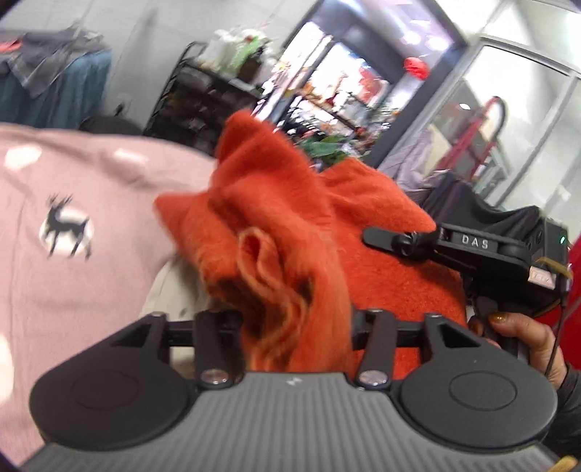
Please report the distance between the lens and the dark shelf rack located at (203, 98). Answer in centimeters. Around 79.0 cm.
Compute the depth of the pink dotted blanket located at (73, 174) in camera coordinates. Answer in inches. Its depth is about 9.7 in.
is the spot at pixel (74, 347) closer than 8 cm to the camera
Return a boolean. False
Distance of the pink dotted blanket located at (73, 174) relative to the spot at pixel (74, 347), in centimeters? Roughly 22.0 cm in a straight line.
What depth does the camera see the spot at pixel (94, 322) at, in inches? 6.4 in.
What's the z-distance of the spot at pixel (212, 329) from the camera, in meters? The depth is 0.083 m.
